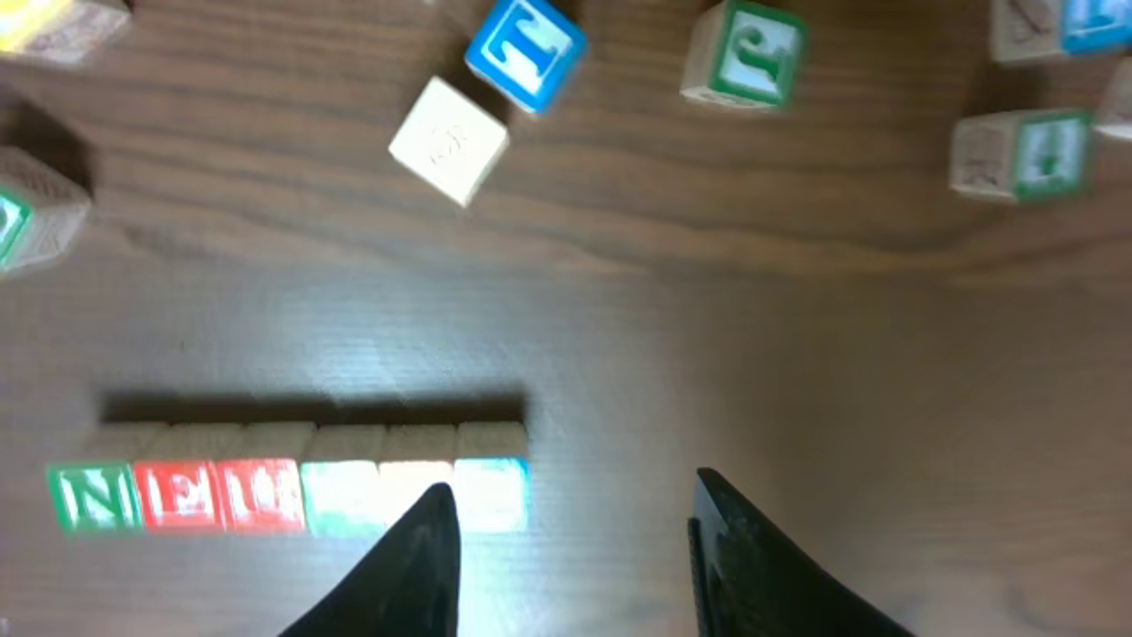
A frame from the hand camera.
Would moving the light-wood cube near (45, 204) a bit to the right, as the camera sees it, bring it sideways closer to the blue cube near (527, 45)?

yes

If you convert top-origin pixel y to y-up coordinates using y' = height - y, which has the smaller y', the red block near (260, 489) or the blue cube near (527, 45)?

the red block

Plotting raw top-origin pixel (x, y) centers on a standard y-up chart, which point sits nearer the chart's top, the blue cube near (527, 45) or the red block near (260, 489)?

the red block

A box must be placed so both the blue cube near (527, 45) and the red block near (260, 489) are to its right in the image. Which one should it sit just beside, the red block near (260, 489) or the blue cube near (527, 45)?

the red block

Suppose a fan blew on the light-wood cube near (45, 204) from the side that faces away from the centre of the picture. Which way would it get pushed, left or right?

right

